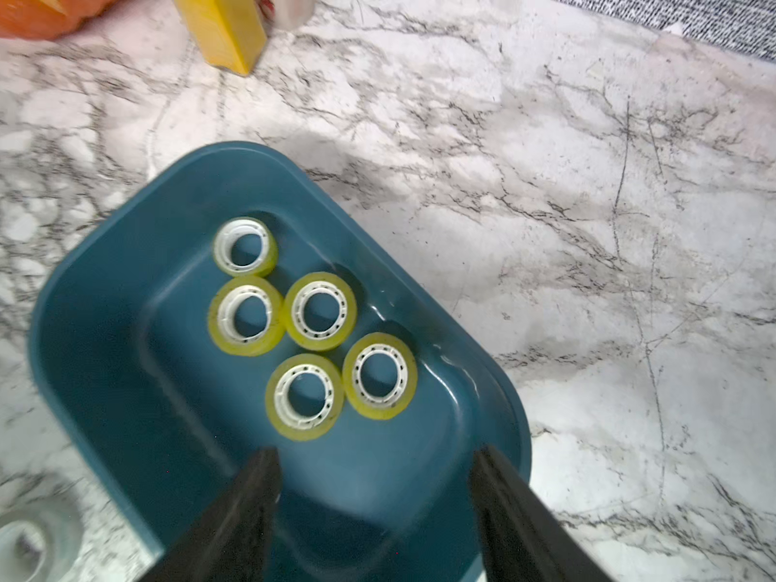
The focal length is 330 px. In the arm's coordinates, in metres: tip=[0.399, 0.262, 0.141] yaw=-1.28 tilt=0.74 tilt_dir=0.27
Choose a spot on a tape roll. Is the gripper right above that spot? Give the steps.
Tape roll: at (376, 407)
Where the gripper would land: (374, 423)
Gap right in the picture: about 0.001 m
Gap up in the picture: about 0.011 m
Picture right, in the arm's axes = (cos(yaw), sin(yaw)) = (cos(-1.28), sin(-1.28)) = (0.287, -0.958)
Picture up, in the arm's axes = (-sin(yaw), cos(yaw)) = (0.958, 0.287)
Move = gap right * picture right + gap up * picture up = 0.001 * (0.287, -0.958) + 0.011 * (0.958, 0.287) = (0.011, 0.002) m
Goal = tip + move = (0.399, 0.262) + (0.011, 0.002) = (0.410, 0.264) m
Distance to move = sqrt(0.011^2 + 0.002^2) = 0.011 m
Lined up (within 0.02 m)? 0.011 < 0.02, so yes
